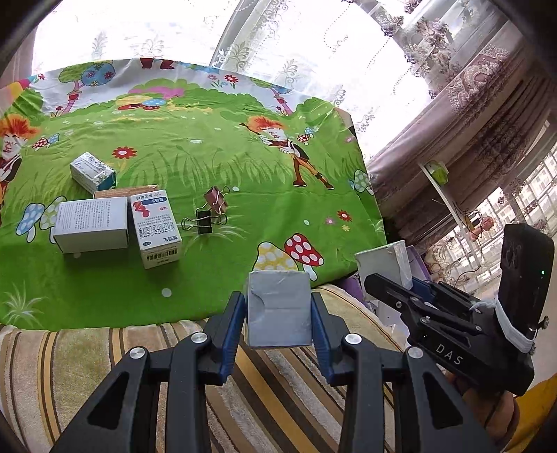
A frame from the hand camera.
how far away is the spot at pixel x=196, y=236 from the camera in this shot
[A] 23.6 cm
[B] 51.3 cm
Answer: A
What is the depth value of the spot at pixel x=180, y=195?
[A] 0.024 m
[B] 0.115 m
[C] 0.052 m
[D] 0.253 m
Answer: D
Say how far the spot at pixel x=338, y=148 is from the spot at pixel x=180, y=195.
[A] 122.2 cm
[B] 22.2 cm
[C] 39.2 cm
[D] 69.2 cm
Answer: C
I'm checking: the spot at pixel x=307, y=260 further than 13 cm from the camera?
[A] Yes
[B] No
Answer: A
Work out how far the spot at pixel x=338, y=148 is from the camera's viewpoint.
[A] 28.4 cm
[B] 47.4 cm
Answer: B
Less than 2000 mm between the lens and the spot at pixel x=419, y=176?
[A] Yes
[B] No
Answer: A
